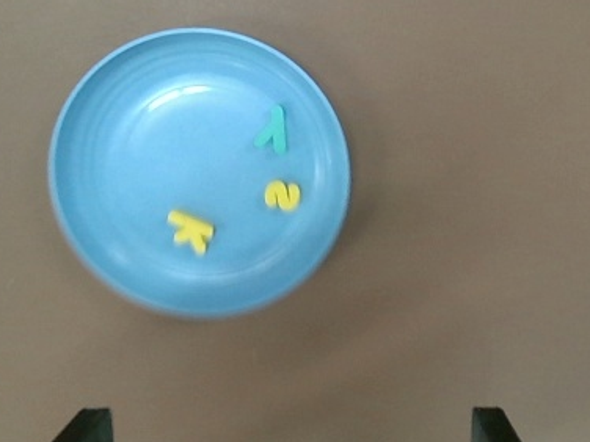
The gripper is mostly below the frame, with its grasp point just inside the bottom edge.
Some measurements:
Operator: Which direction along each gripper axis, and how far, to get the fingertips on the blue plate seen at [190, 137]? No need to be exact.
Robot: 9 centimetres to the left, 8 centimetres up, 26 centimetres forward.
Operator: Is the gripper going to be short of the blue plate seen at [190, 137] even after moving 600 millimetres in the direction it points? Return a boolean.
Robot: False
